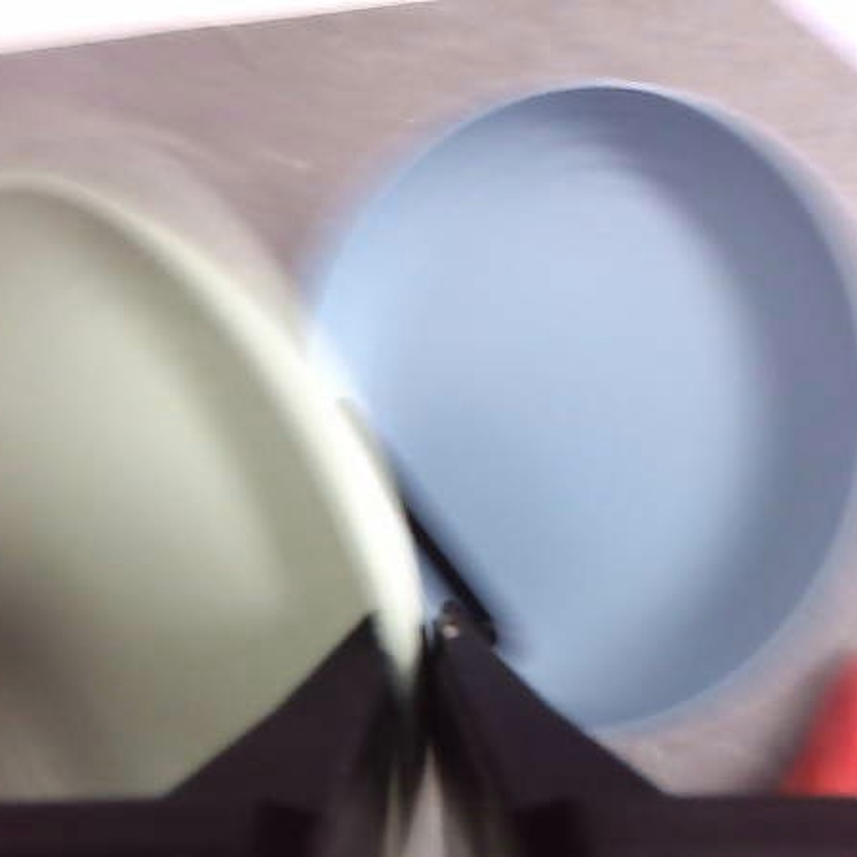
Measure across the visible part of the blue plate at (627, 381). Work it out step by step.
Actual size: about 17.3 cm
Edge pixels: (481, 116), (792, 631)
Size in pixels = sqrt((792 - 481)^2 + (631 - 116)^2) = 602 px
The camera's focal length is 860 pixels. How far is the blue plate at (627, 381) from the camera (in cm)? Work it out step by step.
Distance = focal length * actual size / size in pixels = 860 * 17.3 / 602 = 24.7 cm
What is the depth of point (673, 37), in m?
0.706
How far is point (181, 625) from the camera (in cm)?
15.4
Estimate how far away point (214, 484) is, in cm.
14.7
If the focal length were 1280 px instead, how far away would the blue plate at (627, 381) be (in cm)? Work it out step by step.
Distance = focal length * actual size / size in pixels = 1280 * 17.3 / 602 = 36.8 cm
